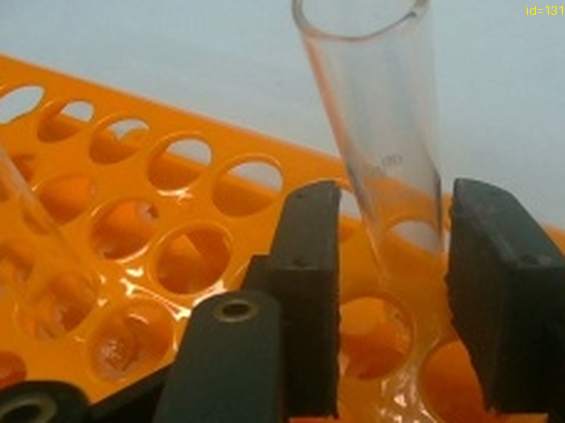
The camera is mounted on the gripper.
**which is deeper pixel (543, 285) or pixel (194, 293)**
pixel (194, 293)

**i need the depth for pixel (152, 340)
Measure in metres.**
0.118

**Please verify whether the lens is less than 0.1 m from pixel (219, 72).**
No

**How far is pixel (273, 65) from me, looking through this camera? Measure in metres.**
0.242

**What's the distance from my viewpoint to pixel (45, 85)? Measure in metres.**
0.182

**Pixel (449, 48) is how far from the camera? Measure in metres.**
0.222

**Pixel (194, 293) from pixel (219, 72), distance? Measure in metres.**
0.147

